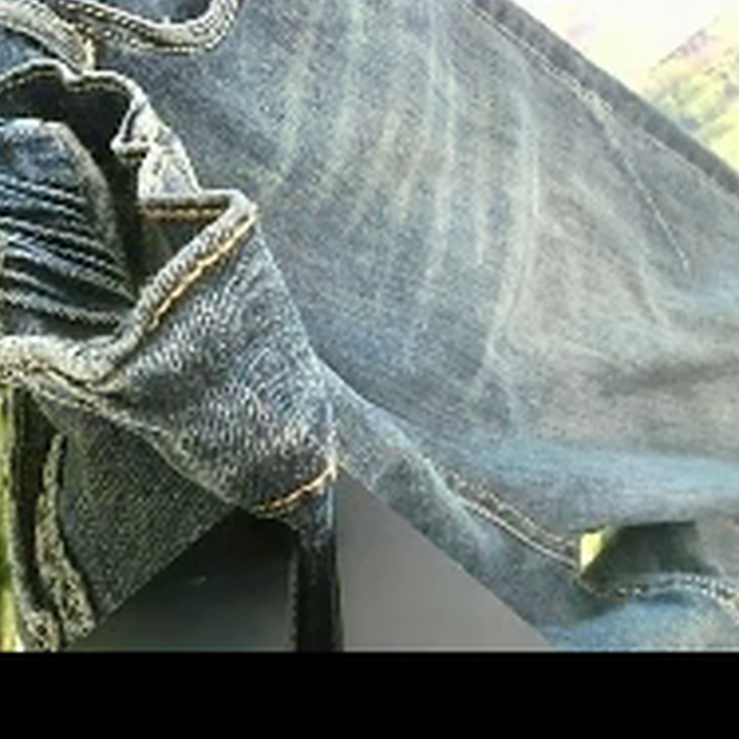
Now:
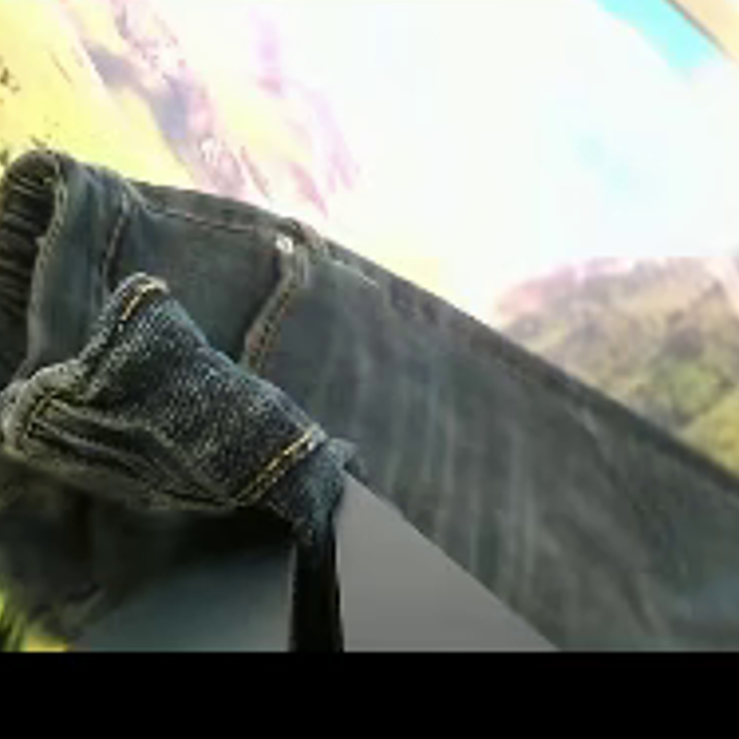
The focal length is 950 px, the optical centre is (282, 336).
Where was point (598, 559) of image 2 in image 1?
[603, 246]
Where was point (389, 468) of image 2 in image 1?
[386, 128]
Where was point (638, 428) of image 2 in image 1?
[647, 117]
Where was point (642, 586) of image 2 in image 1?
[645, 278]
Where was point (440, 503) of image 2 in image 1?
[441, 172]
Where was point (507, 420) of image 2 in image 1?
[512, 93]
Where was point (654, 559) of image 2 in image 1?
[658, 252]
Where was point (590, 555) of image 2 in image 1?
[595, 242]
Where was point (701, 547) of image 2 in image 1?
[705, 246]
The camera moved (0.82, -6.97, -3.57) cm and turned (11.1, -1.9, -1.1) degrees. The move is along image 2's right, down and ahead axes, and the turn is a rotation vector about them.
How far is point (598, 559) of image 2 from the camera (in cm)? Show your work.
In image 1: (603, 246)
Lens distortion: small
With the camera's turn undone = (603, 246) rotated by (-11.1, 1.9, 1.1) degrees = (639, 437)
Parallax in y = 437 − 559 = -122 px
Pixels from centre = 437 − 336 = 101 px
Depth = (focal length × move down − pixels from centre × move ahead) / parallax = (950 × (-6.97) − 101 × (-3.57)) / (-122) = (-6621.5 − (-360.57)) / (-122) = -6260.93 / (-122) = 51.3 cm
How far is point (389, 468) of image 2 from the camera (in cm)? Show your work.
In image 1: (386, 128)
Lens distortion: small
With the camera's turn undone = (386, 128) rotated by (-11.1, 1.9, 1.1) degrees = (418, 317)
Parallax in y = 317 − 468 = -151 px
Pixels from centre = 317 − 336 = -19 px
Depth = (focal length × move down − pixels from centre × move ahead) / parallax = (950 × (-6.97) − (-19) × (-3.57)) / (-151) = (-6621.5 − 67.83) / (-151) = -6689.33 / (-151) = 44.3 cm
